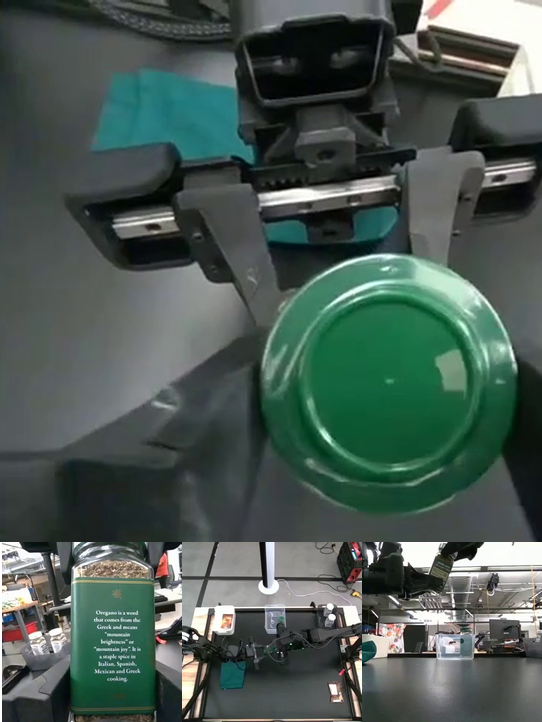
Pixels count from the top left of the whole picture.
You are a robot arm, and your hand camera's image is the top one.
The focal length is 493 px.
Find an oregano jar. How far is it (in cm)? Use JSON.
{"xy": [387, 375], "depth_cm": 8.5}
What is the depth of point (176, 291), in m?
0.356
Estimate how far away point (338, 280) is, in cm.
8.9
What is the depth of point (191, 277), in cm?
36.2
